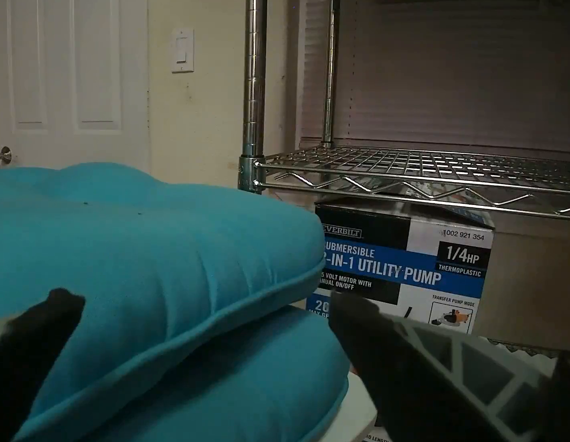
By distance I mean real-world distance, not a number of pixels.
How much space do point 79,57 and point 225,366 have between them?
4.078 ft

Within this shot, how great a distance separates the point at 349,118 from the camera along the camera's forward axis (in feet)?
3.299

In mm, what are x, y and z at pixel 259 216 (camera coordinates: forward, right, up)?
(293, -17, 3)

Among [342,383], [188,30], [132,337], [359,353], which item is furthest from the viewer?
[188,30]

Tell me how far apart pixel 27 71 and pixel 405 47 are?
124.6cm

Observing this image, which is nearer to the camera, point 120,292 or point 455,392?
point 455,392

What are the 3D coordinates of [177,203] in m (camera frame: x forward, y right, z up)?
(0.304, -0.083, 0.014)

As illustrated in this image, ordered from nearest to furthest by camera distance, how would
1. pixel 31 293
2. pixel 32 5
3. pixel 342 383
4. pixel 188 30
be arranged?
pixel 31 293 < pixel 342 383 < pixel 188 30 < pixel 32 5

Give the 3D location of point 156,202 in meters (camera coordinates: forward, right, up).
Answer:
(0.310, -0.103, 0.015)

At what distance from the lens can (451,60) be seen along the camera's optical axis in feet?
2.932

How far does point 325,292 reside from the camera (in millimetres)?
515

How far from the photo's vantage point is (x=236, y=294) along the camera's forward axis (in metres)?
0.223

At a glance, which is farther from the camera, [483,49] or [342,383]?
[483,49]

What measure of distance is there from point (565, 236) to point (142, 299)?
932 millimetres

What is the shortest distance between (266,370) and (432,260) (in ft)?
0.875

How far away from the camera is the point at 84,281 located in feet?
0.474

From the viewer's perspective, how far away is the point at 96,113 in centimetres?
115.5

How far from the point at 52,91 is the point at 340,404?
133.9 cm

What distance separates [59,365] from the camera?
0.400 feet

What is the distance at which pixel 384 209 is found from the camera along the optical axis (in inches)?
19.10

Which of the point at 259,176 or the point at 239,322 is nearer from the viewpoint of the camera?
the point at 239,322

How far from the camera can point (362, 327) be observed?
0.312 ft

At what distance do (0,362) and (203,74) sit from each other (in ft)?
3.353
